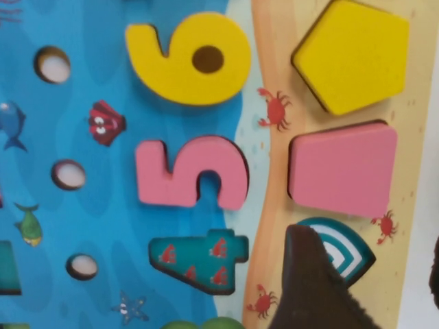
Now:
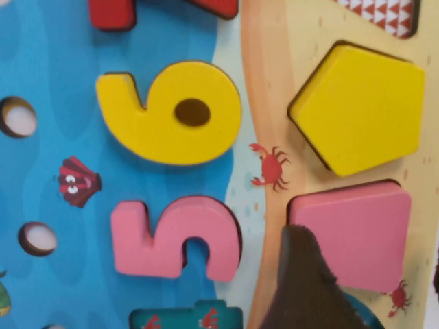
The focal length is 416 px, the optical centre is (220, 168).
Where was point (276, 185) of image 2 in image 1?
[280, 125]
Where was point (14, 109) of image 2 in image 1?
[50, 58]
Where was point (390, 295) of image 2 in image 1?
[379, 224]
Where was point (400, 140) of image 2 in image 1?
[387, 83]
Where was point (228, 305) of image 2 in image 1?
[236, 233]
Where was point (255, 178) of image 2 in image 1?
[261, 119]
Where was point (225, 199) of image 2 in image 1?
[235, 138]
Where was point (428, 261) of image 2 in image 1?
[412, 193]
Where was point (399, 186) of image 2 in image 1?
[387, 125]
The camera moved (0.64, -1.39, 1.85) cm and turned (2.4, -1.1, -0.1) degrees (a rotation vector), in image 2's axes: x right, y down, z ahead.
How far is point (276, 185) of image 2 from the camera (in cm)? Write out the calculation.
In image 1: (280, 125)
Lens distortion: small
Corrected for the turn = (280, 125) rotated by (-2.4, 1.1, 0.1) degrees = (288, 143)
Parallax in y = 143 - 185 = -42 px
Pixels from centre = 143 - 168 = -25 px
Depth = (focal length * move down - pixels from centre * move ahead) / parallax = (416 * (-1.39) - (-25) * 1.85) / (-42) = (-578.24 - (-46.25)) / (-42) = -531.99 / (-42) = 12.7 cm
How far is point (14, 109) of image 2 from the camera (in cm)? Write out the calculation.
In image 1: (50, 58)
Lens distortion: small
Corrected for the turn = (50, 58) rotated by (-2.4, 1.1, 0.1) degrees = (61, 77)
Parallax in x = 61 - 14 = 47 px
Pixels from centre = 61 - 220 = -159 px
Depth = (focal length * move right - pixels from centre * move ahead) / parallax = (416 * 0.64 - (-159) * 1.85) / 47 = (266.24 - (-294.15)) / 47 = 560.39 / 47 = 11.9 cm
